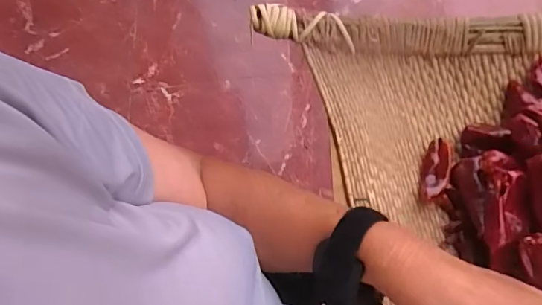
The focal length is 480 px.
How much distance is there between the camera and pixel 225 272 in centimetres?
27.8

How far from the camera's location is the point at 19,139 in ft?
0.748

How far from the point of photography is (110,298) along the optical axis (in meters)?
0.221

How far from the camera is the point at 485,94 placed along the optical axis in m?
0.506

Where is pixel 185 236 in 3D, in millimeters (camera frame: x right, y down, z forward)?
(-49, 48, 272)

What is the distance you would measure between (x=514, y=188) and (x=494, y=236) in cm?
4.6

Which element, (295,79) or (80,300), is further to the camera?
(295,79)

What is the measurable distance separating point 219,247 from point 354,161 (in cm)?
21.0

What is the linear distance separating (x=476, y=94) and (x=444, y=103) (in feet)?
0.112

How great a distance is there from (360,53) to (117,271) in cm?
36.4

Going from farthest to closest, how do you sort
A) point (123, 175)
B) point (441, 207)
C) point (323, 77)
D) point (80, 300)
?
point (323, 77)
point (441, 207)
point (123, 175)
point (80, 300)

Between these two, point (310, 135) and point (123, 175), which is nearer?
point (123, 175)

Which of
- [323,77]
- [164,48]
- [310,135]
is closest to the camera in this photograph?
[323,77]

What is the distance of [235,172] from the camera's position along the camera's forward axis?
0.393 meters

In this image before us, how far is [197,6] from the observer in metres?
1.226

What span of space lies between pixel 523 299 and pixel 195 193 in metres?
0.221

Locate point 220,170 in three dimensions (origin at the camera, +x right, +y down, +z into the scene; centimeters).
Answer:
(-4.2, 1.5, 39.4)

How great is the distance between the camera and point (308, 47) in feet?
1.650

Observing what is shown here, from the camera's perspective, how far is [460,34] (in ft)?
1.612

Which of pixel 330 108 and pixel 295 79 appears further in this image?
pixel 295 79

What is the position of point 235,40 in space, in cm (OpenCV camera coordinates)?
(-8.6, -27.2, 115.9)

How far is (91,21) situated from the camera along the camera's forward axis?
1.231 m

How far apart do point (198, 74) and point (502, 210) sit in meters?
0.884
